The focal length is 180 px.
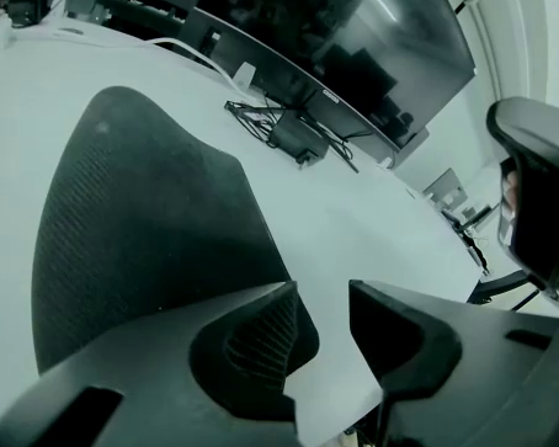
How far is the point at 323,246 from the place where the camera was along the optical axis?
0.20 m

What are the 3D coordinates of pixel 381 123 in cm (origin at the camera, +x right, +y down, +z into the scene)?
(25.0, -24.9, 37.4)

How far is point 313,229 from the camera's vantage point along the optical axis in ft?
0.67

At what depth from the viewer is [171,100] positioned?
0.675ft

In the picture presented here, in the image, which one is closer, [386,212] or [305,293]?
[305,293]

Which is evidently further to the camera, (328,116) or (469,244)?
(469,244)

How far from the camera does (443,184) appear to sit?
816mm

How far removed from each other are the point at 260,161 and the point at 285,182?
0.04m

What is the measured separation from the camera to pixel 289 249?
17.2 cm

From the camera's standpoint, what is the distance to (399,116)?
1.163 feet

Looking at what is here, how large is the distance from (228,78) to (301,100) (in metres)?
0.19

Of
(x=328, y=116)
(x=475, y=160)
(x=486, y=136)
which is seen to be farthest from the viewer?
(x=475, y=160)

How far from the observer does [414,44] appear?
8.08 inches

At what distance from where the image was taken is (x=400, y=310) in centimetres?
5.6

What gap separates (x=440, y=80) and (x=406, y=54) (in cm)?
14.0

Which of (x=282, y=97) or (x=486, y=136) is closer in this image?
(x=282, y=97)

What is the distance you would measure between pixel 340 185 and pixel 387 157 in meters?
0.46

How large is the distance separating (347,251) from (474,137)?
1752 mm

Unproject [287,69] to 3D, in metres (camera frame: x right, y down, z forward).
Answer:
(0.003, -0.281, 0.273)

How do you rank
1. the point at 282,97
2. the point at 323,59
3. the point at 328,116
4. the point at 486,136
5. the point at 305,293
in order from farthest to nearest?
the point at 486,136
the point at 328,116
the point at 282,97
the point at 323,59
the point at 305,293

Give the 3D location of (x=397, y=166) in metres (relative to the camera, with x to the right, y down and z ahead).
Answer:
(0.501, -0.236, 0.665)

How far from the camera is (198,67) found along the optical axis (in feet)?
1.04

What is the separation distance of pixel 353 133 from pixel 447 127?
94.6 cm
